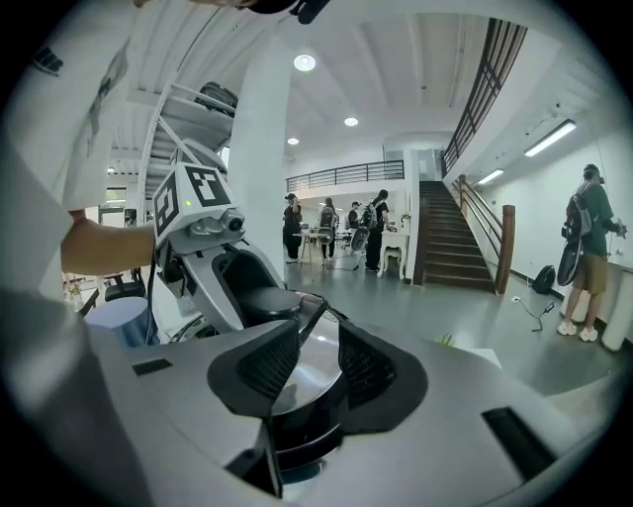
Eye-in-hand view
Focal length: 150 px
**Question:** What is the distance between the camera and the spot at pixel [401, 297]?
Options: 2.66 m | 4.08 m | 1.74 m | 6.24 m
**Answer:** 1.74 m

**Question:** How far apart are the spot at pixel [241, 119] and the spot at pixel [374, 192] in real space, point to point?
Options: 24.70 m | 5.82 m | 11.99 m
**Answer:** 5.82 m

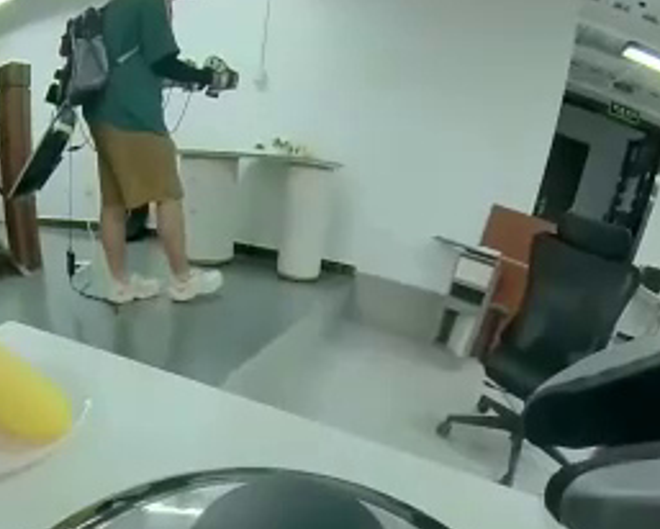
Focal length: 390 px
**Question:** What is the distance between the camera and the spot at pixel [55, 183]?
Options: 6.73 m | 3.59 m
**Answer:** 3.59 m

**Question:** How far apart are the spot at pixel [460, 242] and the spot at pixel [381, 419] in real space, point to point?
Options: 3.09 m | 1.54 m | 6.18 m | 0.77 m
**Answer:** 1.54 m

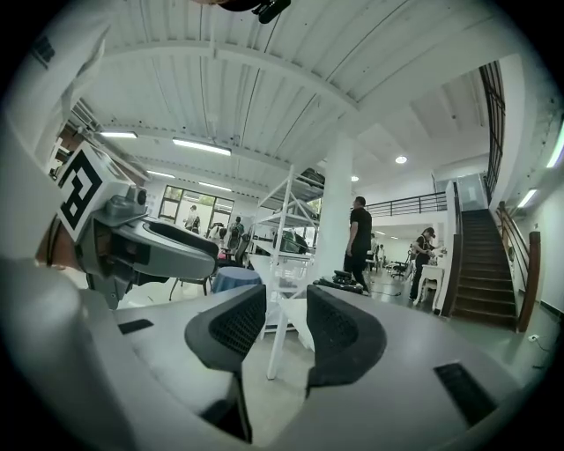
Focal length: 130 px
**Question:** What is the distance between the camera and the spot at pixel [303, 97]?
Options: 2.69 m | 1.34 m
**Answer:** 1.34 m

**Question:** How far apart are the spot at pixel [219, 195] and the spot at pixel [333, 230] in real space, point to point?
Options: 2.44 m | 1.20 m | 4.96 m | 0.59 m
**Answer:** 4.96 m

